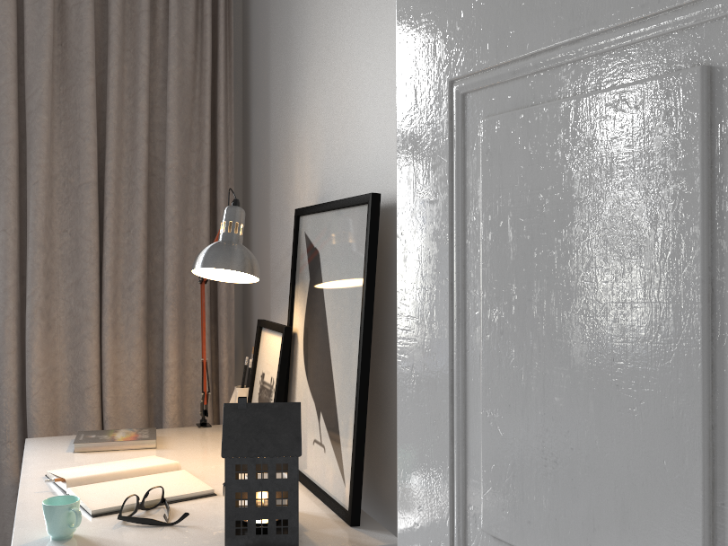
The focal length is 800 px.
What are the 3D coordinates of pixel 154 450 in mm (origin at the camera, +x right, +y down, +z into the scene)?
(-539, 457, 2041)

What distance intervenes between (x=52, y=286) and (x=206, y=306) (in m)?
0.46

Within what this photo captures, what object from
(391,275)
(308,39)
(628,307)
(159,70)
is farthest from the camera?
(159,70)

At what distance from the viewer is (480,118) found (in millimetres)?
965

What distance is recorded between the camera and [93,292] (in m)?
2.36

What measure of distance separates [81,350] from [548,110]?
1869 mm

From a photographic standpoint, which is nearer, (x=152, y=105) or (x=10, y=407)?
(x=10, y=407)

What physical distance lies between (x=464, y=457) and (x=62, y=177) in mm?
1793

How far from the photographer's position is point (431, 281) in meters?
1.04

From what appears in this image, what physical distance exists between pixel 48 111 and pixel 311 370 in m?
1.19

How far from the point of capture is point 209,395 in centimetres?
248

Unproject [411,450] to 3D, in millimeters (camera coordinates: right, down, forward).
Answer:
(64, 240, 1086)

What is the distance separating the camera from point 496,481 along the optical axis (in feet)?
3.07

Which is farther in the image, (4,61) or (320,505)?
(4,61)

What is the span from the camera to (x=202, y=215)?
249cm

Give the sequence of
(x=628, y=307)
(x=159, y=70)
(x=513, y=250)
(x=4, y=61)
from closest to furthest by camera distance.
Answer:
(x=628, y=307) < (x=513, y=250) < (x=4, y=61) < (x=159, y=70)

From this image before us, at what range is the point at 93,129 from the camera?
2.36 m

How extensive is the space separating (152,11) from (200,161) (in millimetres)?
503

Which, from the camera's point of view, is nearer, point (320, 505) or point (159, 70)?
point (320, 505)

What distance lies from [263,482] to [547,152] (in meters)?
0.77

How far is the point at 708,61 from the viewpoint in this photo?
699mm

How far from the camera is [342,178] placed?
1771 mm

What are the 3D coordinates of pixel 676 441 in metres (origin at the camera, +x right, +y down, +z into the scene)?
(0.28, 0.15, 0.73)
